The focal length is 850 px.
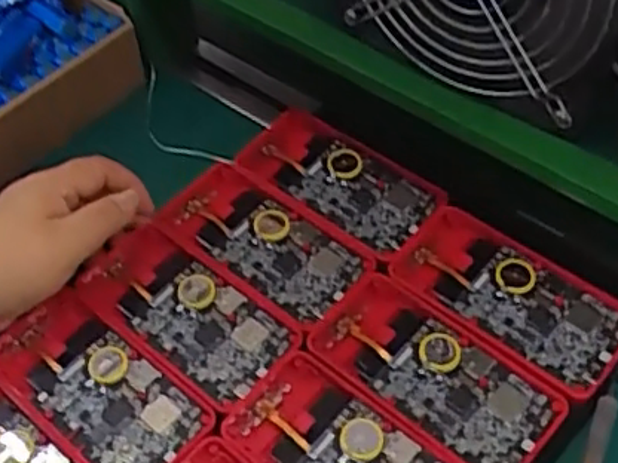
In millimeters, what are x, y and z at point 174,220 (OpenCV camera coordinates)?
(-79, -7, 499)

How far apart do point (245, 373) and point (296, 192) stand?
120mm

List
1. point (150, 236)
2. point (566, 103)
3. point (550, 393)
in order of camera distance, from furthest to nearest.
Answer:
point (150, 236) → point (550, 393) → point (566, 103)

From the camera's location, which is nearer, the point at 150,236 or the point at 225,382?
the point at 225,382

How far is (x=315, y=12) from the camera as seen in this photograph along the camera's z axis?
470 millimetres

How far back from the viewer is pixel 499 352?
434 millimetres

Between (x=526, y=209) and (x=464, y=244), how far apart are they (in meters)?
0.05

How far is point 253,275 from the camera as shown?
47.3 cm

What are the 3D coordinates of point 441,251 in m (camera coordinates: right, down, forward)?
(0.073, 0.011, 0.473)

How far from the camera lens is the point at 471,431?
412 millimetres

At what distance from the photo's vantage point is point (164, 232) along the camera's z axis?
49.2 centimetres

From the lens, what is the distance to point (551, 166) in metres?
0.39

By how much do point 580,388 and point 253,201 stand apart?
20.6cm

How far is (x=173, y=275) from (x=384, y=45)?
0.17m

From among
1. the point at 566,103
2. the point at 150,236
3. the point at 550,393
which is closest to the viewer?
the point at 566,103

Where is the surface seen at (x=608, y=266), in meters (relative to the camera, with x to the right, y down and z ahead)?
(0.171, 0.020, 0.495)

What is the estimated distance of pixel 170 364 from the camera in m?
0.44

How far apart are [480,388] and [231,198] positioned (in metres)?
0.18

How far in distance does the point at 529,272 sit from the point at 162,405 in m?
0.20

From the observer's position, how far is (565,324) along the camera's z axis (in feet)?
1.46

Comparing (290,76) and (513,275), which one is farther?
(290,76)

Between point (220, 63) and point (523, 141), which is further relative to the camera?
point (220, 63)

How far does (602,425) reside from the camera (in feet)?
1.10
